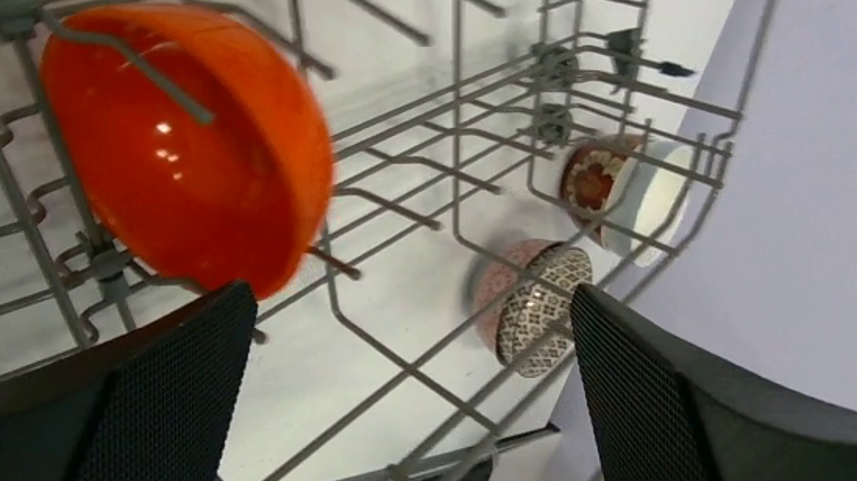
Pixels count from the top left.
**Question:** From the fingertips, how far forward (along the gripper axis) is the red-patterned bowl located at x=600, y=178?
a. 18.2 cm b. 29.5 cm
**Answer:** b.

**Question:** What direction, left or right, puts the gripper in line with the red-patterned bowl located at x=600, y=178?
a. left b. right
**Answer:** b.

